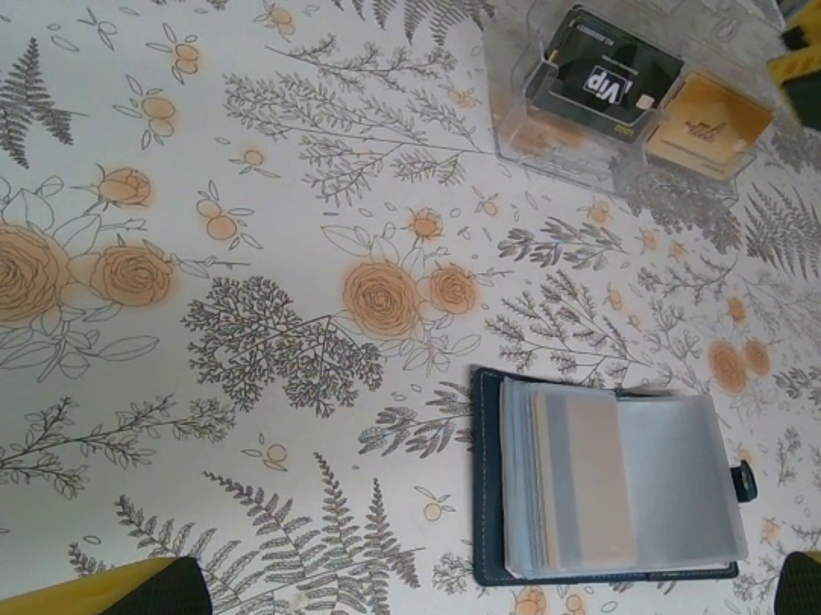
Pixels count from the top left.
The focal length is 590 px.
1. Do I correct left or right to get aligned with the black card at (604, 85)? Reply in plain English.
Relative to the end effector, the black card at (604, 85) falls on the right.
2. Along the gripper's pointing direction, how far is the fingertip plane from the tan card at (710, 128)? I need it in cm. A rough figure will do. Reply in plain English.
Depth-wise, along the approach, the tan card at (710, 128) lies in front of the fingers by 37 cm.
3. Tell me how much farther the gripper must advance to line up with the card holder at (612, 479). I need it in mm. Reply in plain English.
Ignoring sideways offset, the card holder at (612, 479) is ahead of the fingertips along the gripper's pointing direction by 185 mm.
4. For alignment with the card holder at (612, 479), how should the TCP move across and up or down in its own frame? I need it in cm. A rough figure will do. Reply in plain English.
In the end effector's frame, pointing the fingers straight at the card holder at (612, 479) calls for a shift of 7 cm to the right and 12 cm down.
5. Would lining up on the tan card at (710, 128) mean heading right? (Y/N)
Y
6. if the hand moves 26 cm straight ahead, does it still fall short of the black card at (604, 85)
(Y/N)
Y
